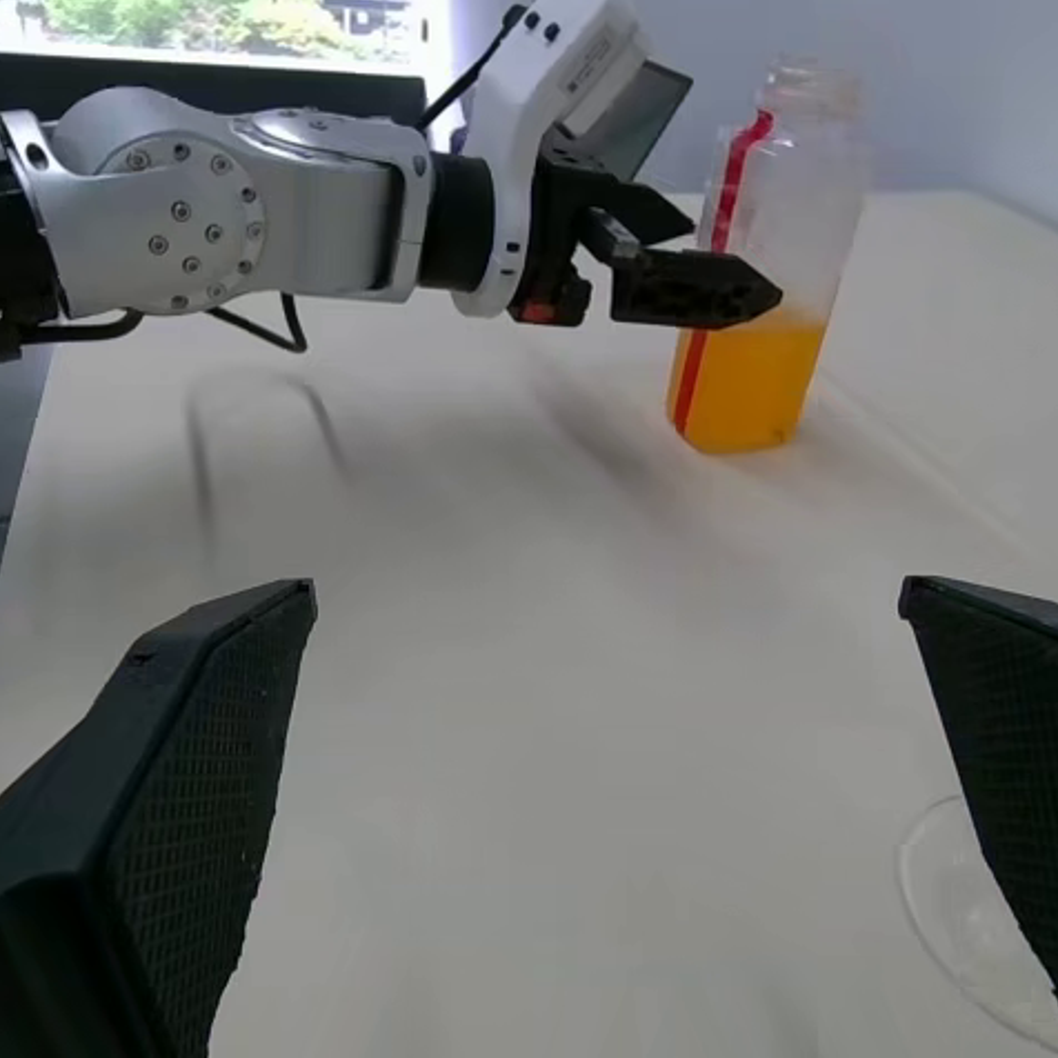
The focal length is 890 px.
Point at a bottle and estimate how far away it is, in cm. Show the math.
Pixel: (792, 181)
Edges: (716, 452), (820, 68)
Size in the image = sqrt((820 - 716)^2 + (452 - 68)^2) = 398 px
Real size: about 15.7 cm
Distance from the camera = focal length * real size / size in the image = 890 * 15.7 / 398 = 35.1 cm
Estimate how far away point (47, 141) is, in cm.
25.4
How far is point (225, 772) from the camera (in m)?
0.075
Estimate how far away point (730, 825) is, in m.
0.243
